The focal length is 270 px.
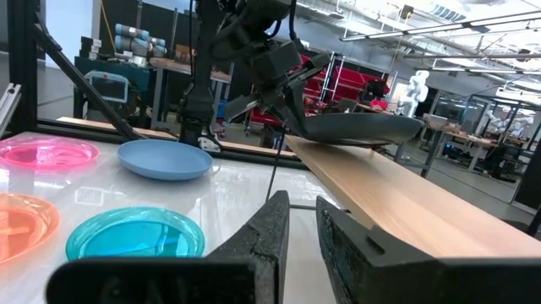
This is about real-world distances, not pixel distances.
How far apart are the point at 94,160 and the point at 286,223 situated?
568mm

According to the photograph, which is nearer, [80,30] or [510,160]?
[80,30]

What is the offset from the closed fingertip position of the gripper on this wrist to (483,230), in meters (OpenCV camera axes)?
(0.207, 0.062, 0.167)

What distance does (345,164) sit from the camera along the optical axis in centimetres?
39.3

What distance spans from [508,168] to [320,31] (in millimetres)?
3817

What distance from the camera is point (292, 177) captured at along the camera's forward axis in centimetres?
70.3

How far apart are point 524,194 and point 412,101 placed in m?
1.92

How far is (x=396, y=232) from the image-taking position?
0.23m

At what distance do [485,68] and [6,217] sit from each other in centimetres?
561.8

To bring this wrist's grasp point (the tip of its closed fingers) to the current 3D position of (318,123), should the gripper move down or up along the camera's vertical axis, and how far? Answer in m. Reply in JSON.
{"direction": "up", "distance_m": 0.062}

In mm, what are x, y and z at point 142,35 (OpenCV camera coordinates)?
(-1106, -992, 2296)

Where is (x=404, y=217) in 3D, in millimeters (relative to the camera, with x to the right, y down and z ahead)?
(127, 63, 259)

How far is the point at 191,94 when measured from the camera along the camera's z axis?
2.177 feet

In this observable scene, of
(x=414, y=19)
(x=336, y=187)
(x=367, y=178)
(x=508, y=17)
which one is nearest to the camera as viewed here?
(x=336, y=187)

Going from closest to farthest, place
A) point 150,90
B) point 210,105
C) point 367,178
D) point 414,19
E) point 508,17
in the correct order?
point 367,178 → point 210,105 → point 150,90 → point 508,17 → point 414,19

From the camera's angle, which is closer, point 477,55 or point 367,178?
point 367,178

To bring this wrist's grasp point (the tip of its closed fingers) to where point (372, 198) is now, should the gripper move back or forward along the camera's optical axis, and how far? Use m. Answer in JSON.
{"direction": "forward", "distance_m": 0.177}

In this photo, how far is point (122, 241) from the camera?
0.34 metres

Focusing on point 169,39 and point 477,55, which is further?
point 477,55

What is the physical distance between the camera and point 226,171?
2.095 feet

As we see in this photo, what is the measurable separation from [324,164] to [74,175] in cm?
41.9

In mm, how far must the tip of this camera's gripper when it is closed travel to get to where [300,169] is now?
682

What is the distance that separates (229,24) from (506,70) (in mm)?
5479

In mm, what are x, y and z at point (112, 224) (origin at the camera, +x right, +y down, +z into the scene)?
(-209, 95, 353)

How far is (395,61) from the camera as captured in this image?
450.3 cm

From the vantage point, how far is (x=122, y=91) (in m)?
2.27

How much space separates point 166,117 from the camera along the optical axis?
8.527 feet
